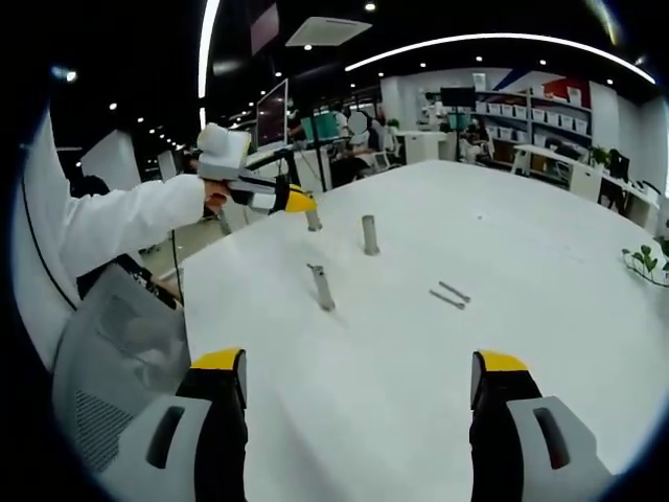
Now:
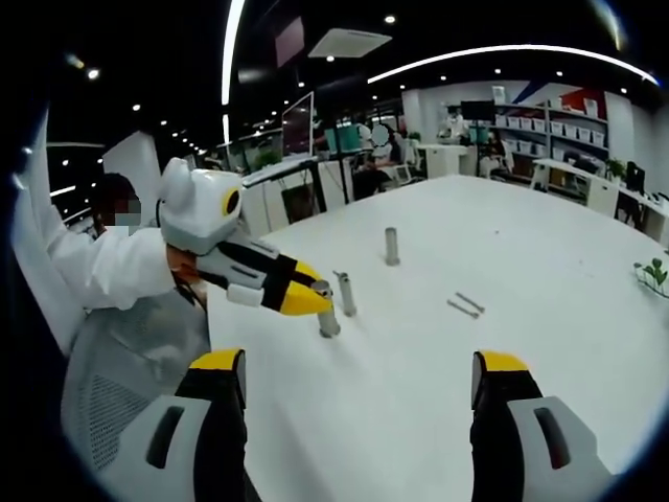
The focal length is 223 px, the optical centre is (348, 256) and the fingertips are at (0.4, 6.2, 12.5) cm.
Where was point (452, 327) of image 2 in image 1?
[436, 318]
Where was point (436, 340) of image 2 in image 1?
[420, 333]
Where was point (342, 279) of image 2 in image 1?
[317, 273]
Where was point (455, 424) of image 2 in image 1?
[446, 420]
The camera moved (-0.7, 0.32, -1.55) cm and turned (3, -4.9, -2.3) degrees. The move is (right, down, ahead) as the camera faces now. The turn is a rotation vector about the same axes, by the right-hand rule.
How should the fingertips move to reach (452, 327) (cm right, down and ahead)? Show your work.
Same point in image 1: (436, 318)
Lens distortion: too large to triangulate
Depth by eye ≈ 24.4 cm
Right of the camera ≈ 12.8 cm
Down from the camera ≈ 8.8 cm
From the fingertips = (right, down, depth) - fingertips = (12.8, 8.8, 24.4) - (0.4, 6.2, 12.5) = (12.4, 2.6, 11.9) cm
Would the fingertips close on that exact spot? no
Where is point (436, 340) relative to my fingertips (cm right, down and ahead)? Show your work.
Same point in image 1: (420, 333)
Lens distortion: too large to triangulate
Depth by eye ≈ 23.3 cm
Right of the camera ≈ 10.3 cm
Down from the camera ≈ 9.8 cm
From the fingertips = (right, down, depth) - fingertips = (10.3, 9.8, 23.3) - (0.4, 6.2, 12.5) = (9.9, 3.6, 10.8) cm
Would the fingertips close on that exact spot? no
